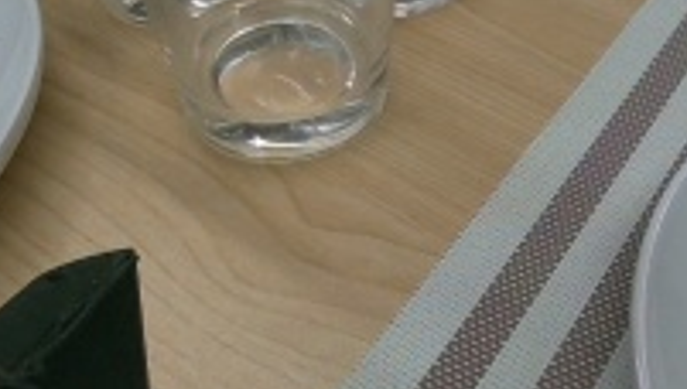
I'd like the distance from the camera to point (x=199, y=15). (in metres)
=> 0.181 metres, roughly.
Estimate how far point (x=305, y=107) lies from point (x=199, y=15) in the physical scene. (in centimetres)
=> They're about 3.9 centimetres apart.
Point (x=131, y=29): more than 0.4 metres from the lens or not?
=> no
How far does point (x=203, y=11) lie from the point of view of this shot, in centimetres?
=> The camera is 17.9 centimetres from point (x=203, y=11).
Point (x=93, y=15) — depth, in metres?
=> Estimated at 0.267 metres.
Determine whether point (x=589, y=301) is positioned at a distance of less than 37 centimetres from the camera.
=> yes
